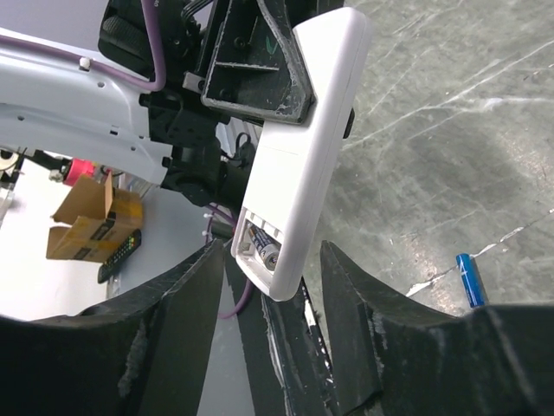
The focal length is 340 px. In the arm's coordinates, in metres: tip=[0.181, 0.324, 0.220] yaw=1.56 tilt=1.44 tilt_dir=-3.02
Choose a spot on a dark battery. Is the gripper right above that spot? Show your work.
Dark battery: pixel (266, 247)
Spot straight below the gripper: (279, 251)
Gap right in the picture ≈ -0.012 m
Gap up in the picture ≈ 0.006 m
Picture right, in the arm's axes = (cos(yaw), sin(yaw)) = (cos(1.56), sin(1.56)) = (0.011, 1.000)
Picture up, in the arm's axes = (-sin(yaw), cos(yaw)) = (-1.000, 0.011)
Move = gap right · picture right + gap up · picture up = -0.012 · (0.011, 1.000) + 0.006 · (-1.000, 0.011) = (-0.006, -0.012) m
Goal = tip + move = (0.181, 0.324) + (-0.006, -0.012) = (0.175, 0.312) m
Length of the move = √((-0.006)² + (-0.012)²) = 0.013 m
Lined up (within 0.02 m)? 0.013 < 0.02, so yes
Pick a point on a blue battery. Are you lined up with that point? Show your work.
Blue battery: pixel (466, 266)
Spot straight below the gripper: (279, 251)
Gap right in the picture ≈ 0.020 m
Gap up in the picture ≈ 0.034 m, after correcting for the viewing angle (in raw pixels, the point is below the landing spot)
Picture right, in the arm's axes = (cos(yaw), sin(yaw)) = (cos(1.56), sin(1.56)) = (0.011, 1.000)
Picture up, in the arm's axes = (-sin(yaw), cos(yaw)) = (-1.000, 0.011)
Move = gap right · picture right + gap up · picture up = 0.020 · (0.011, 1.000) + 0.034 · (-1.000, 0.011) = (-0.034, 0.020) m
Goal = tip + move = (0.181, 0.324) + (-0.034, 0.020) = (0.147, 0.344) m
Length of the move = √((-0.034)² + 0.020²) = 0.039 m
Lined up (within 0.02 m)? 0.039 ≥ 0.02, so no
